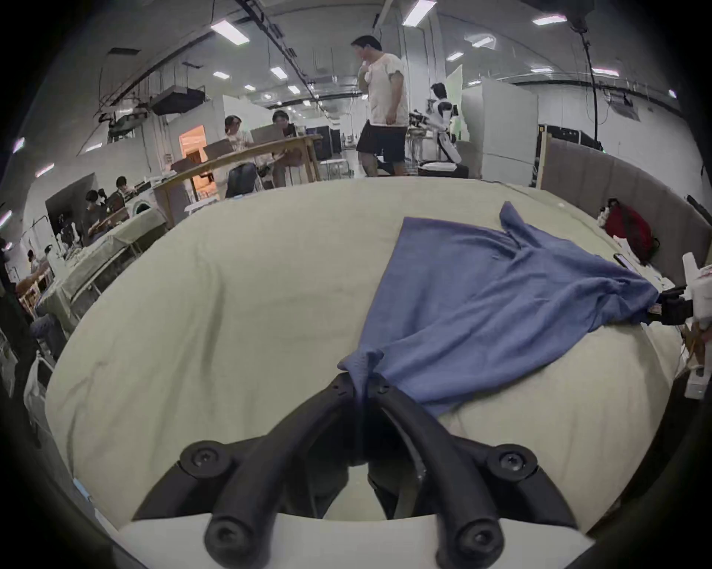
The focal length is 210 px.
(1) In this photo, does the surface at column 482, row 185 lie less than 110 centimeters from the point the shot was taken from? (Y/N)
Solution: Y.
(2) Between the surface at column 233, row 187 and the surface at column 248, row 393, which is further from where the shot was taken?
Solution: surface at column 233, row 187
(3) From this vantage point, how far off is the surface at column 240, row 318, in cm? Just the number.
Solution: 23.1
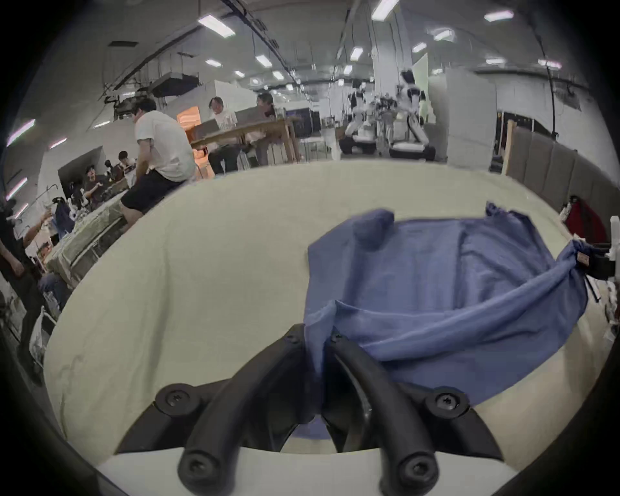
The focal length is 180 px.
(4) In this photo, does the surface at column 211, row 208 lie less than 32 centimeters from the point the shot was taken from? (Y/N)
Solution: N.
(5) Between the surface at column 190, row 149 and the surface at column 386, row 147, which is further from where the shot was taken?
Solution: surface at column 386, row 147
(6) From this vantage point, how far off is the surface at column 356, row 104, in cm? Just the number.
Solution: 251.3
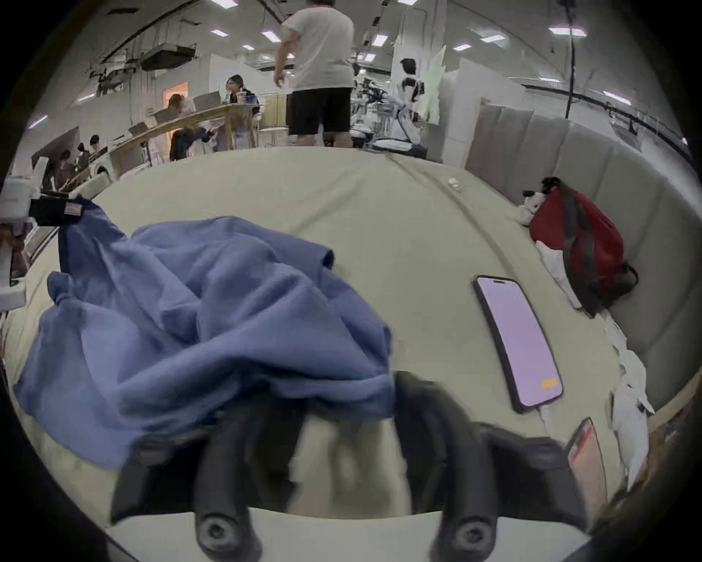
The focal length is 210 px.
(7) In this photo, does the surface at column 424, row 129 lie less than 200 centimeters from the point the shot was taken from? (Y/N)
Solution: N.
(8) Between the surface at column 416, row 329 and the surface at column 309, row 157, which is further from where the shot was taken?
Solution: surface at column 309, row 157
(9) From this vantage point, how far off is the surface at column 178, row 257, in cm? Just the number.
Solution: 14.6
